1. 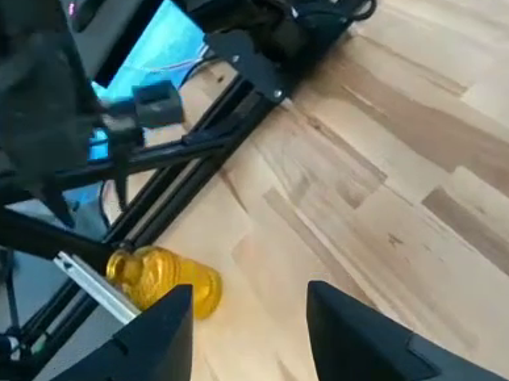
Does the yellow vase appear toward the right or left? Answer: Left.
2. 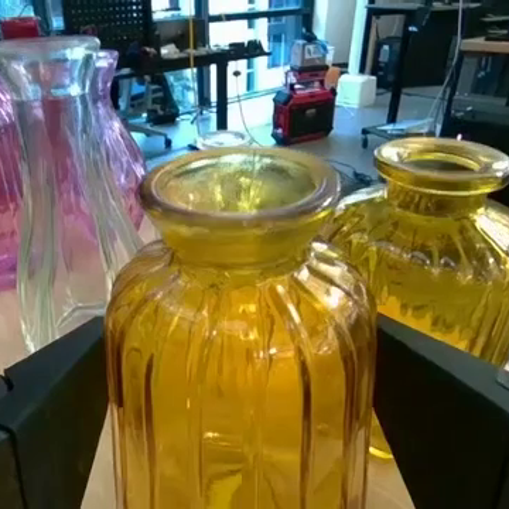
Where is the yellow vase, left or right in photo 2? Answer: Right.
